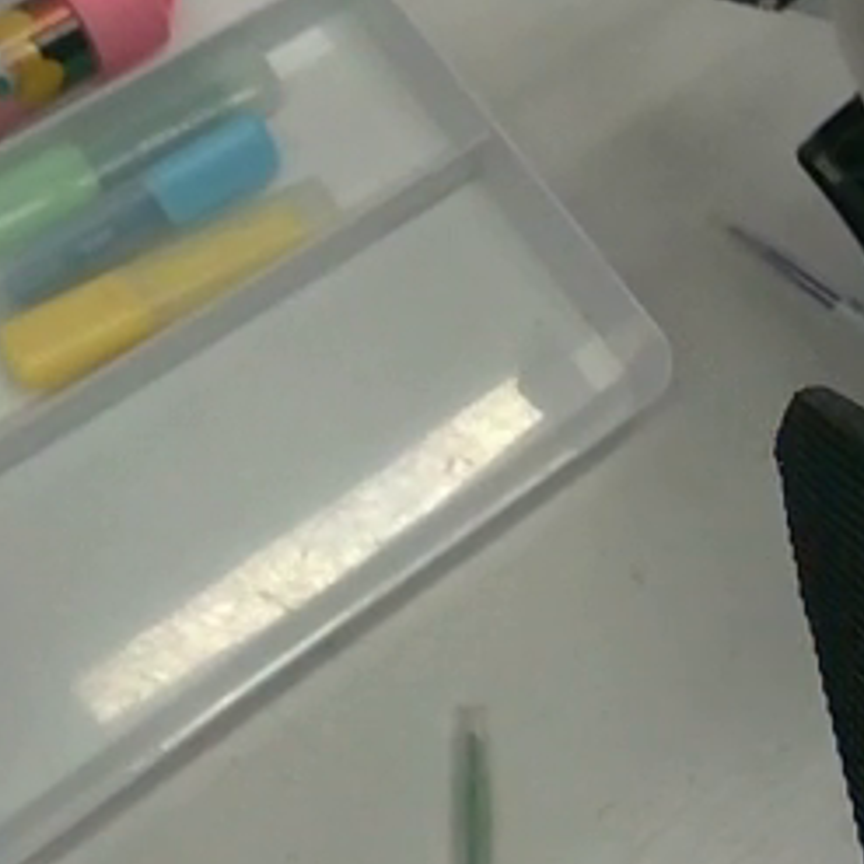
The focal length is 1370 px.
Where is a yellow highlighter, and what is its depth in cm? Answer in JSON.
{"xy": [75, 334], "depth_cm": 42.4}
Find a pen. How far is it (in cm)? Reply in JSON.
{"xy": [470, 753], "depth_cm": 41.2}
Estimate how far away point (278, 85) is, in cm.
47.6
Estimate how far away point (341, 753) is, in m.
0.41
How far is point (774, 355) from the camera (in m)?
0.48
